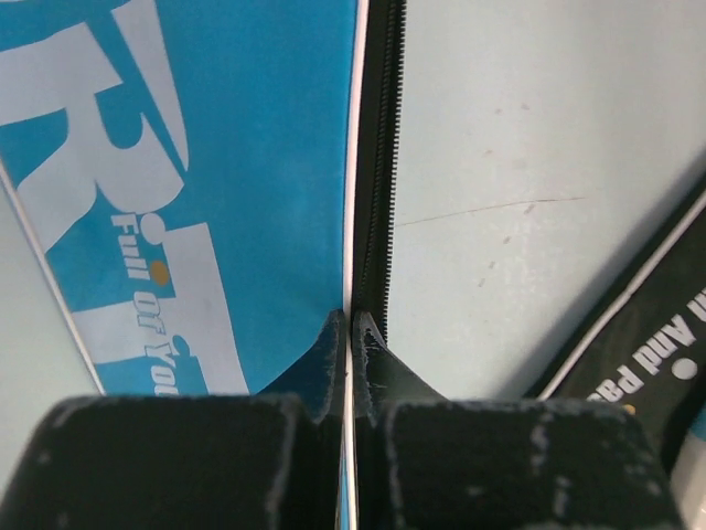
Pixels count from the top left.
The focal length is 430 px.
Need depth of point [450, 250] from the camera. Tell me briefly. The camera sees point [450, 250] at a depth of 22.9 centimeters.
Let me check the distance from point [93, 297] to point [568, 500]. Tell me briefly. Point [93, 297] and point [568, 500] are 24.1 centimeters apart.
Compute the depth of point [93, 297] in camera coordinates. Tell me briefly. In camera coordinates, point [93, 297] has a depth of 21.9 centimeters.
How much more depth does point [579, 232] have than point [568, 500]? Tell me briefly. Seen from the camera, point [579, 232] lies further off than point [568, 500] by about 19.8 centimeters.
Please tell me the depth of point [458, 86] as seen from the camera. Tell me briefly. In camera coordinates, point [458, 86] has a depth of 20.6 centimeters.
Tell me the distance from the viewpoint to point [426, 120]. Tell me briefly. The depth of point [426, 120] is 21.0 centimeters.
